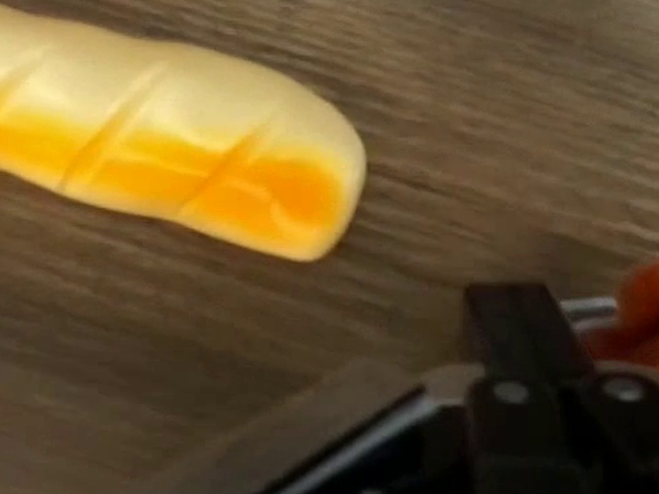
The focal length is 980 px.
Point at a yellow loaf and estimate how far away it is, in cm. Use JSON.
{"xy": [95, 122], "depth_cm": 17.6}
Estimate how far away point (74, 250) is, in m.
0.208
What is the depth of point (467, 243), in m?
0.205
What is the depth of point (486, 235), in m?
0.204
